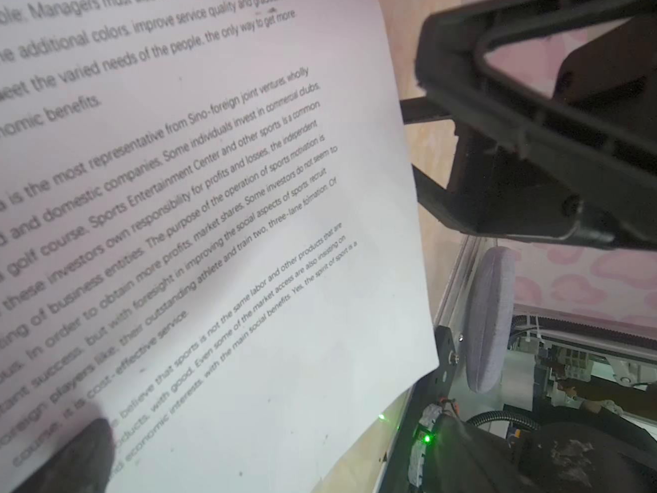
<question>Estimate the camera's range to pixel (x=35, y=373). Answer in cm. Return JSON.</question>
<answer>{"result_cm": 7.1}</answer>
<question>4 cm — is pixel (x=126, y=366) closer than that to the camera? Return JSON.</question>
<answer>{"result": false}</answer>
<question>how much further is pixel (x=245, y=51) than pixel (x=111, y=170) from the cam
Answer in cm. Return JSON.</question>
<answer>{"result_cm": 3.1}</answer>
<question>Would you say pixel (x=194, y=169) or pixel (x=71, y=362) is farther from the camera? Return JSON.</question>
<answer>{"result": "pixel (x=194, y=169)"}</answer>
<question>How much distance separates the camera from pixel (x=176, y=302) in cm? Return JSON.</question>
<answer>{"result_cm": 10.1}</answer>
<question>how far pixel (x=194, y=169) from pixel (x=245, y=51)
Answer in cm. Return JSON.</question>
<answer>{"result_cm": 4.3}</answer>
